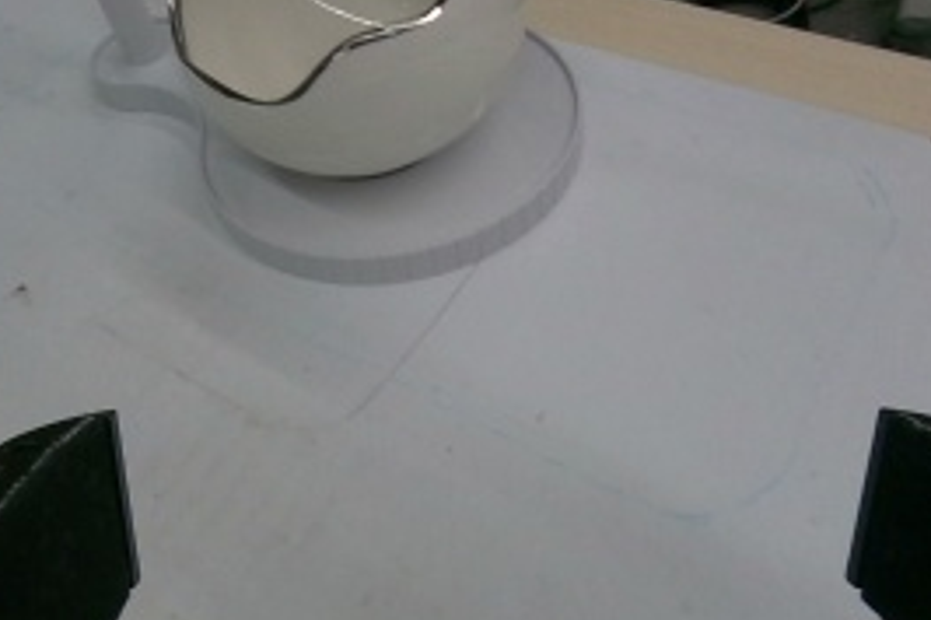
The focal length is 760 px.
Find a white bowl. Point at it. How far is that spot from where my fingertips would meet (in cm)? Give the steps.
Where the fingertips would meet: pixel (468, 453), depth ≈ 11.2 cm
White bowl: pixel (344, 78), depth ≈ 24.2 cm
Ahead = object depth - fingertip depth = 24.2 - 11.2 = 13.0 cm
Right of the fingertips ≈ -2.9 cm
Down from the fingertips ≈ -11.2 cm
Total distance = √(ahead² + right² + down²) = √(13.0² + (-2.9)² + (-11.2)²) = 17.4 cm
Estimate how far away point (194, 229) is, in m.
0.33
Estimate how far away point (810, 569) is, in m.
0.22
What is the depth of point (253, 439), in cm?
27.1
